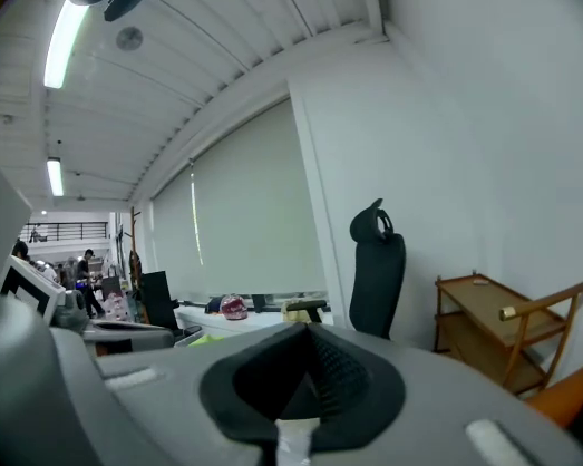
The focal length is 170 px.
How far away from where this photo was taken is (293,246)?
1.433 m

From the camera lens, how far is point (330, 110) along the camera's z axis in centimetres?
110.1

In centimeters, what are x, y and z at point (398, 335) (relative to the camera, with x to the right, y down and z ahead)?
(69.9, 67.6, 87.6)

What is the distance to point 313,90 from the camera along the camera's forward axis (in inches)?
45.85

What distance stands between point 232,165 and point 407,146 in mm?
1674

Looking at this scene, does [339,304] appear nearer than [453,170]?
No

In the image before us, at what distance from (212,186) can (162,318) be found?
179.8cm

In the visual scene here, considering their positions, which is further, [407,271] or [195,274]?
[195,274]

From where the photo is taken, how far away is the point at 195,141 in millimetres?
1962

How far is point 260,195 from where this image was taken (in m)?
1.600

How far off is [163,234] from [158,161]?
1267mm

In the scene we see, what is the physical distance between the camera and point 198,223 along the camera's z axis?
6.889 ft

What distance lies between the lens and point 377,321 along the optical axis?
1.622ft

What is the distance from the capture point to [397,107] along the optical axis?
0.860 meters

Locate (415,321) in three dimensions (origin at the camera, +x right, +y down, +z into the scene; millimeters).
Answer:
(777, 562, 825)

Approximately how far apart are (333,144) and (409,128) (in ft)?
1.700

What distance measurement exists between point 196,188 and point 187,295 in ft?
5.304

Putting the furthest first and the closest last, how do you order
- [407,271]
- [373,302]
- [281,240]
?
[281,240]
[407,271]
[373,302]

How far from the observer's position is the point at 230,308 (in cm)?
163.1

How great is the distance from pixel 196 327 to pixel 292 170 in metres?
2.183

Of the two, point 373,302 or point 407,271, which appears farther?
point 407,271

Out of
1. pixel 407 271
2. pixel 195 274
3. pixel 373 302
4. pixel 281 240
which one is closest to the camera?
pixel 373 302

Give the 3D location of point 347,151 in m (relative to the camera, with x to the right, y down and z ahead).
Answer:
(0.369, -0.562, 1.050)
